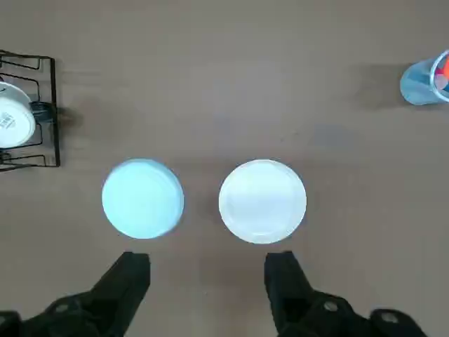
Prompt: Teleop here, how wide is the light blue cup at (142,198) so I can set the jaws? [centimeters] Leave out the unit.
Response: 17.3

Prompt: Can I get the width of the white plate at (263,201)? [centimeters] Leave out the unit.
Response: 18.5

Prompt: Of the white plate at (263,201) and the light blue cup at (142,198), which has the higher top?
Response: light blue cup

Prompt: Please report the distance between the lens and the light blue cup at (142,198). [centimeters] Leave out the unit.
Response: 57.1

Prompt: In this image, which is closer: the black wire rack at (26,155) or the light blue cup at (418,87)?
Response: light blue cup

